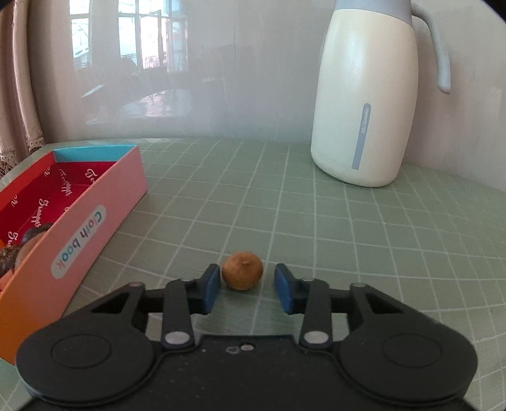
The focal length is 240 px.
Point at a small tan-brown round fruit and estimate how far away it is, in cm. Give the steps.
Pixel: (243, 268)
Opposite edges: (225, 283), (259, 258)
Span in pixels = sqrt((259 - 225)^2 + (283 - 258)^2) = 42 px
Real span ≈ 2.7 cm
Distance from the camera = focal length * real span / span in pixels = 240 * 2.7 / 42 = 15.4 cm
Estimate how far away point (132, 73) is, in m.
0.364
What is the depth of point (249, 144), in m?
0.360
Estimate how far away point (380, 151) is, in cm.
23.0
